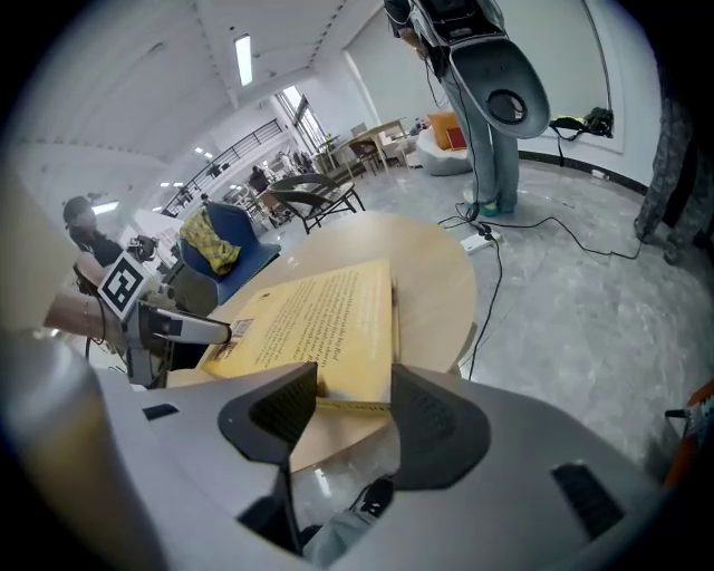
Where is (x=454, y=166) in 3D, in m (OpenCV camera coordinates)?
(0.938, -1.128, 1.311)

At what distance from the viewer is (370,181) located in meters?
2.436

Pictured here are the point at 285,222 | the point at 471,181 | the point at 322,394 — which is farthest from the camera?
the point at 285,222

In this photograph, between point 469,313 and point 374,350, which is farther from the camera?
point 469,313

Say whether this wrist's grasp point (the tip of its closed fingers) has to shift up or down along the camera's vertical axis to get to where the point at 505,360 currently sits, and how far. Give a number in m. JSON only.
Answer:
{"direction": "down", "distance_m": 0.188}

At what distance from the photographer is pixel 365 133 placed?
194.9 cm

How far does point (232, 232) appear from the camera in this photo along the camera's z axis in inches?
32.70

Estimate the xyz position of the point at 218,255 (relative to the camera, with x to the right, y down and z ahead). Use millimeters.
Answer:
(-749, -146, 752)

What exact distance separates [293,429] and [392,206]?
1641 millimetres

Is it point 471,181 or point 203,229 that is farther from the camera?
point 471,181

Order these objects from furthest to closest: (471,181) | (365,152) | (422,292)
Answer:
(365,152), (471,181), (422,292)

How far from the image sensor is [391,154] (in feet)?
8.786

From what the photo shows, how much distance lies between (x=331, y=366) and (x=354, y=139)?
3.109 meters

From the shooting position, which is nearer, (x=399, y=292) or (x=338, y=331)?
(x=338, y=331)

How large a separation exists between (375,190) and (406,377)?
2343 millimetres

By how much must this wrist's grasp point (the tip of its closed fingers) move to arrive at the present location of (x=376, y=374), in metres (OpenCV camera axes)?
(0.020, 0.007, -0.003)

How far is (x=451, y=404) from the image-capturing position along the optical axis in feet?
0.196

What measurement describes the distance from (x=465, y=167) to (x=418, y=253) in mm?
1778

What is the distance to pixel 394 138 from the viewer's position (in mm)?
2615

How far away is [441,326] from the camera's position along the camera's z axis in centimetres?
14.7

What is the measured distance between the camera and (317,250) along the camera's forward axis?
392 millimetres

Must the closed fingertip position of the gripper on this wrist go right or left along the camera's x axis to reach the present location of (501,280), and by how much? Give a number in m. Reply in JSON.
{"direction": "right", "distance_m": 0.590}

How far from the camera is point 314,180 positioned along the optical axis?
1.165 meters

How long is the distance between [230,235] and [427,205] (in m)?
1.384

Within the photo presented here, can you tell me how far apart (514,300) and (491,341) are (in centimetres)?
19.5

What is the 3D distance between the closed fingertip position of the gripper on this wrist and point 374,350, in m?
0.021

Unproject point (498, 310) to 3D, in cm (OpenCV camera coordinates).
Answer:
(50.8, 9.9, 50.4)
